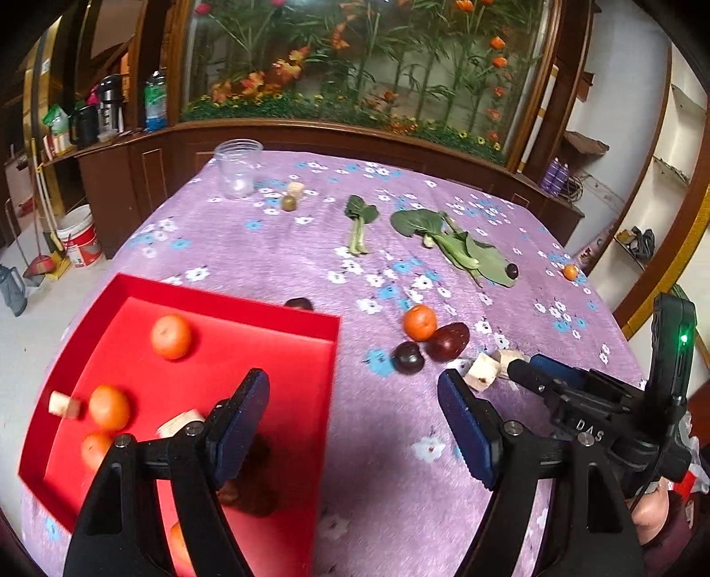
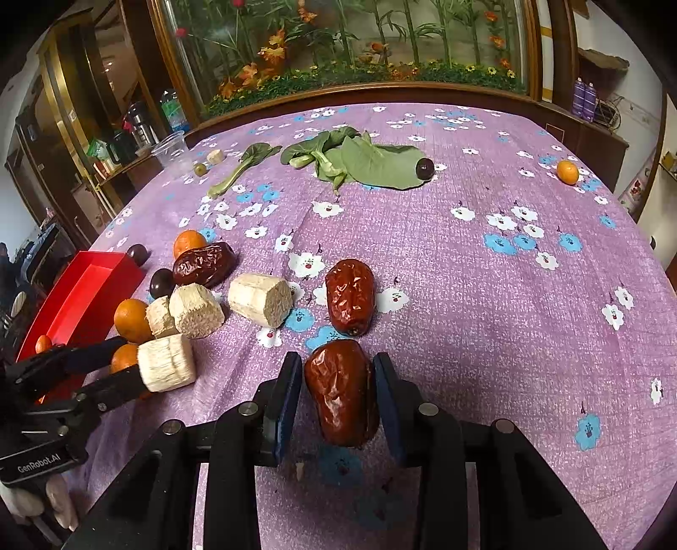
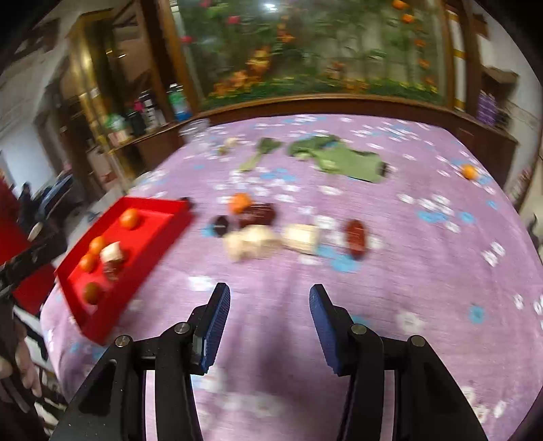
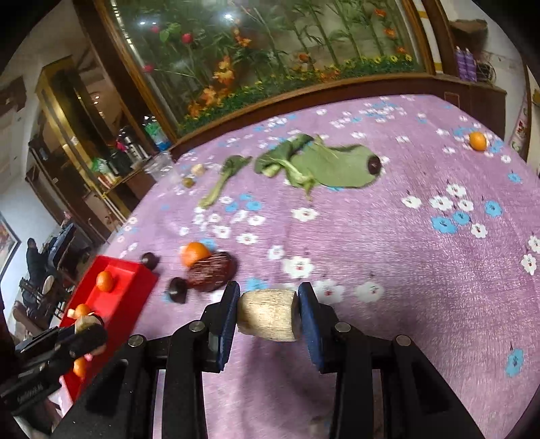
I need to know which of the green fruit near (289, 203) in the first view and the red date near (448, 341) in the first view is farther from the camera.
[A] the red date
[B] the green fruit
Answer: B
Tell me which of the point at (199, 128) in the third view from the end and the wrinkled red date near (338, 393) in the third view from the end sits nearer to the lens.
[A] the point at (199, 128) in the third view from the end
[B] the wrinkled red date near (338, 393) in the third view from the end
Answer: B
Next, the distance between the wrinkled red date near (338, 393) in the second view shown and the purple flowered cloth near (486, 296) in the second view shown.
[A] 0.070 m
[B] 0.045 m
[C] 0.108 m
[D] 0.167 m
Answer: C
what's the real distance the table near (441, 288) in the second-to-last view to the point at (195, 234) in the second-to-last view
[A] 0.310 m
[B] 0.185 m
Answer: A
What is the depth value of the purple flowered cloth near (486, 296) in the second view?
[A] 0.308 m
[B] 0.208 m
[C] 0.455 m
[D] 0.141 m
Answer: D
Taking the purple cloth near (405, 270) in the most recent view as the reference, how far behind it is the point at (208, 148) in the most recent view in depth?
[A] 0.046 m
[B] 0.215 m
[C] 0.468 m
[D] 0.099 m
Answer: C
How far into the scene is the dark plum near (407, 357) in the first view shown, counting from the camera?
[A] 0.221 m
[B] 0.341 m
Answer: A
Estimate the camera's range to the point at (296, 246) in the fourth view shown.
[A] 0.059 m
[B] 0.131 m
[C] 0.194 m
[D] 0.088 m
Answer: C
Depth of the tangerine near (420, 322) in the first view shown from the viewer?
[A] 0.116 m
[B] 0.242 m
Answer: B
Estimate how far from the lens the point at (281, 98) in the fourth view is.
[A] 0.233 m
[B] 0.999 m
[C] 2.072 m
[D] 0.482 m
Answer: B
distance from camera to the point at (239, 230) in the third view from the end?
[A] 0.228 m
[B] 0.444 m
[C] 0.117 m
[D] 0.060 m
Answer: A
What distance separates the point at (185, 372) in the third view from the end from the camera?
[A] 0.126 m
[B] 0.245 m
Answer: A
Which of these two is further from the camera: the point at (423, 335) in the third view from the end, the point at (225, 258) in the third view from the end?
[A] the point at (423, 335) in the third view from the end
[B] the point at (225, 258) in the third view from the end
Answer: B
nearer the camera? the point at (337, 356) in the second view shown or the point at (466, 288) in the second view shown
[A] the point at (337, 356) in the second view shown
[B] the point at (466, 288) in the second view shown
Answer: A
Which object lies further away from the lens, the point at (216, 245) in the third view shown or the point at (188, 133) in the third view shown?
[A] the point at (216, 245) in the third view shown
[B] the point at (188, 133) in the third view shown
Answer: B
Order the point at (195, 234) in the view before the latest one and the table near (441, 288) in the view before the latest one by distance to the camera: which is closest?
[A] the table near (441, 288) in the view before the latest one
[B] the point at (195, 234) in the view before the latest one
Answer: A
